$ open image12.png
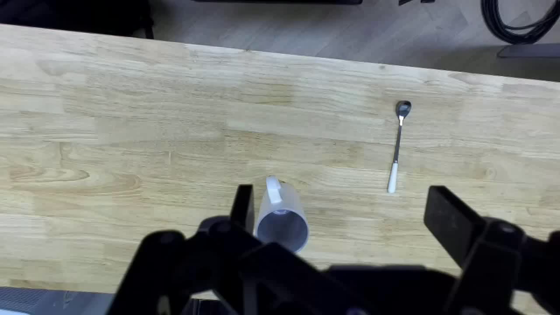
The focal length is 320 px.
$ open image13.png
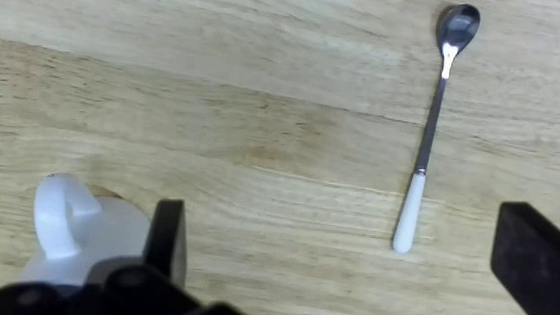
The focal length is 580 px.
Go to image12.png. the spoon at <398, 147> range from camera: 23.2 inches
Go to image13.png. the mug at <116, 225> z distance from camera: 13.7 inches
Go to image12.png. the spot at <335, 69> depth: 21.7 inches
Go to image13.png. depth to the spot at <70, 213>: 11.5 inches
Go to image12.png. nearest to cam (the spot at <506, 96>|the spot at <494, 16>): the spot at <506, 96>
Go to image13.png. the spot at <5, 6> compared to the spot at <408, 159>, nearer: the spot at <5, 6>
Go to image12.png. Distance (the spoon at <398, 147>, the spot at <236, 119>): 11.7 inches
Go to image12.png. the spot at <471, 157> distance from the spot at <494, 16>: 33.5 inches
